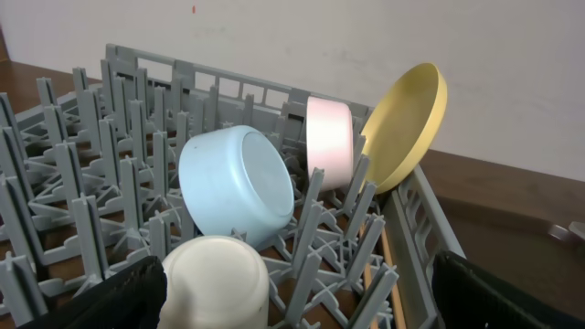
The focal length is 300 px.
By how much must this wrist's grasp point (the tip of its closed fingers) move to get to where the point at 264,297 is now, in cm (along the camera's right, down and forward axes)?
(-1.5, 3.5, 5.7)

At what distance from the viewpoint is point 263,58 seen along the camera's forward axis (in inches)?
21.86

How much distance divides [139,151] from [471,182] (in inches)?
21.89

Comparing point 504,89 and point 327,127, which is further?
point 504,89

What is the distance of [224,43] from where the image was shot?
544 millimetres

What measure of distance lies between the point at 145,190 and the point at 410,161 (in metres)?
0.290

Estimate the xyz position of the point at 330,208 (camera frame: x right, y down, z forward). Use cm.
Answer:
(4.6, 5.6, 38.2)

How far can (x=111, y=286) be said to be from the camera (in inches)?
2.83

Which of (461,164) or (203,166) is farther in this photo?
(461,164)

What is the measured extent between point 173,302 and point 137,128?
0.929ft

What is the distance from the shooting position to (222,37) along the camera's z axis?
539 mm

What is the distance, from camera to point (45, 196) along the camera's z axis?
0.292 meters

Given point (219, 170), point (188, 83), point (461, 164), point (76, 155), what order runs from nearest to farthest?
point (219, 170) < point (76, 155) < point (188, 83) < point (461, 164)

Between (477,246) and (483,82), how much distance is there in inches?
13.52

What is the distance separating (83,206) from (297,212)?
0.723 feet

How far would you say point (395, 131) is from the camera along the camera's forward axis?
40.8cm

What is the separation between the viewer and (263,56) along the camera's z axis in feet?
1.819

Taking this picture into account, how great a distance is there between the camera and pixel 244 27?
0.530 metres

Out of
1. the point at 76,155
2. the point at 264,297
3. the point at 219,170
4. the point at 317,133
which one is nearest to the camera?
the point at 264,297

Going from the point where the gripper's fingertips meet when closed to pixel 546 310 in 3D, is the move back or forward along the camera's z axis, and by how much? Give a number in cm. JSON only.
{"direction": "back", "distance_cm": 3.6}

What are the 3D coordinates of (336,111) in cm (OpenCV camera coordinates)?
(4.8, -6.2, 33.9)

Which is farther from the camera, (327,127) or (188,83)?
(188,83)

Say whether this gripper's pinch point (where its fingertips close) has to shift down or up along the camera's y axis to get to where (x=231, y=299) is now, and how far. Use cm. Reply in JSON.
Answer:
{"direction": "down", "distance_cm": 3.1}

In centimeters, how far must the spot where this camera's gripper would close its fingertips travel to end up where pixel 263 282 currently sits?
6.8

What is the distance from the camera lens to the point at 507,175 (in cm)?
61.4

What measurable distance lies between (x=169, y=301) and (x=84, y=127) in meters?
0.389

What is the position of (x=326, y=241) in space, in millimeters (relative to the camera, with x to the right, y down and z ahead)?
(36, 86, 332)
